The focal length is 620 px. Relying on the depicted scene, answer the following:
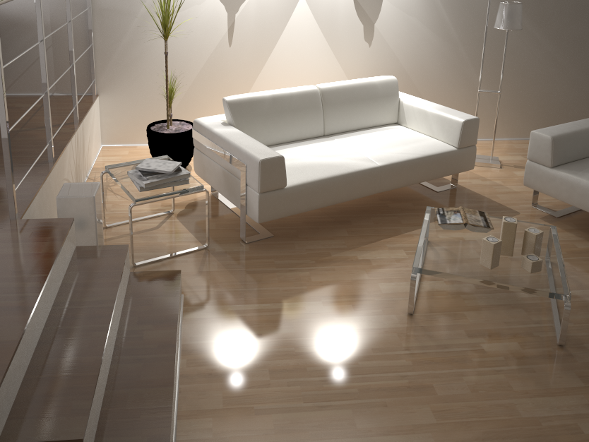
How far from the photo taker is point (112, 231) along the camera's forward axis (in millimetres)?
3818

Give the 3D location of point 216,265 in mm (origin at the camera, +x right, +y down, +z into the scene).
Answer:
(-432, 241, 3508)

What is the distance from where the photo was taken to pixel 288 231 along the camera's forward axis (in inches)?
154

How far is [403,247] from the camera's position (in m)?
3.78

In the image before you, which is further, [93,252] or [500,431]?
[93,252]

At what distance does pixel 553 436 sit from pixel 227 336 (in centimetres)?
137

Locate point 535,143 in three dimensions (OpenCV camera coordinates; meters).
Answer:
(1.56, -0.50, 4.03)

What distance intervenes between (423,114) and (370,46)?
0.98 m

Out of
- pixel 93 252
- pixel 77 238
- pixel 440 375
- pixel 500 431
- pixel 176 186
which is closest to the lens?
pixel 500 431

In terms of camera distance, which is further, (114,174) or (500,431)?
(114,174)

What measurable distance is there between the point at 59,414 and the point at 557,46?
494 centimetres

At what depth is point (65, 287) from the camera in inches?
107

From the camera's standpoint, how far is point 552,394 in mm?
2727

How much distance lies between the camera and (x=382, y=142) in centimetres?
424

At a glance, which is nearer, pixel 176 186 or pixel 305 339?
pixel 305 339

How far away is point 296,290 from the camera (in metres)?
3.32

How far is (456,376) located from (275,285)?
1010 mm

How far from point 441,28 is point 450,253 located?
8.68 feet

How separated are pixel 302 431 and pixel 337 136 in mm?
2322

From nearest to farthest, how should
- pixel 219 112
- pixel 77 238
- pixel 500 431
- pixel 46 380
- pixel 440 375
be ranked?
pixel 46 380, pixel 500 431, pixel 440 375, pixel 77 238, pixel 219 112

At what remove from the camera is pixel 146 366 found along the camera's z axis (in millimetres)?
2526

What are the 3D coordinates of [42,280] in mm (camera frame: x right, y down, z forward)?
(-987, 230, 2473)

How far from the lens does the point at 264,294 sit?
3.28 meters
